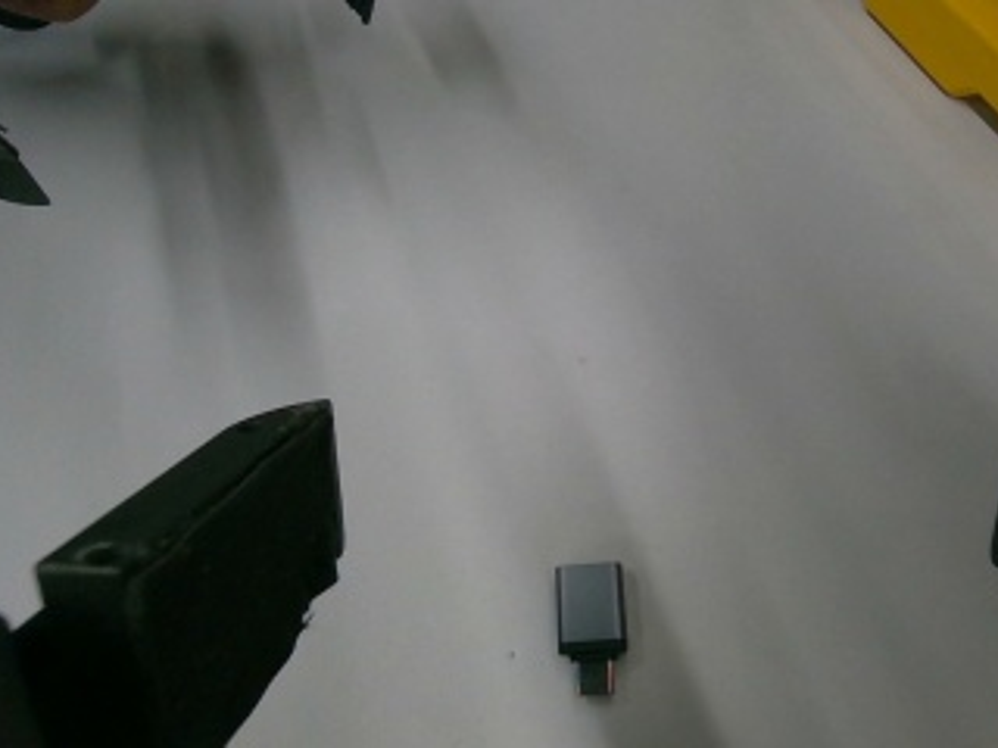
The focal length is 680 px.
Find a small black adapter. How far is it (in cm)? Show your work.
Position in the image: (591, 603)
Edges: (589, 566), (595, 694)
Apparent size = sqrt((595 - 589)^2 + (694 - 566)^2) = 128 px
True size ≈ 2.6 cm
Depth = focal length * true size / apparent size = 680 * 2.6 / 128 = 13.8 cm
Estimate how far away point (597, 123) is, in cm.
22.2
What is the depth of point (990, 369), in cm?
17.0
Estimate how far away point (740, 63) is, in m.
0.23
